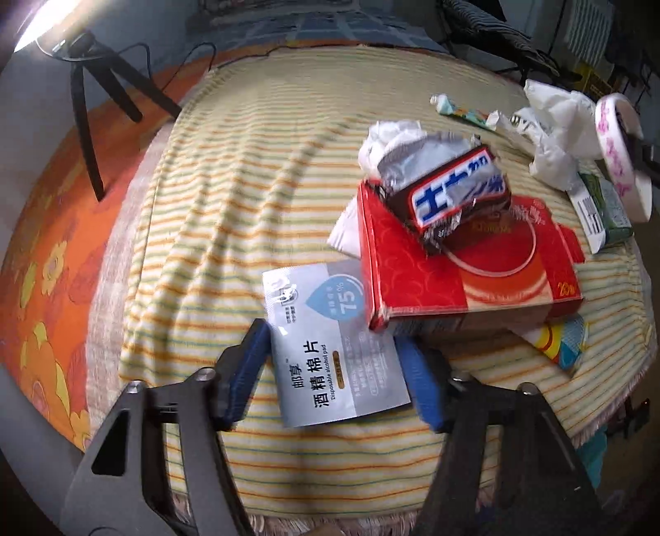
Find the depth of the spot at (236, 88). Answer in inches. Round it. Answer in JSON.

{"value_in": 9}

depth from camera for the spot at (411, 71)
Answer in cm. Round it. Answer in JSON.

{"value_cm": 25}

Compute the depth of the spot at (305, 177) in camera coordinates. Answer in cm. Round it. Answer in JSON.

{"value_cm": 16}

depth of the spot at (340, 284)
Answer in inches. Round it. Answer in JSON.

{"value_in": 5}

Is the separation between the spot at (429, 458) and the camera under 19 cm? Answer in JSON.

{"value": true}

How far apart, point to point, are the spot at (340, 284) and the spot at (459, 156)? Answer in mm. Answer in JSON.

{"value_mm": 89}

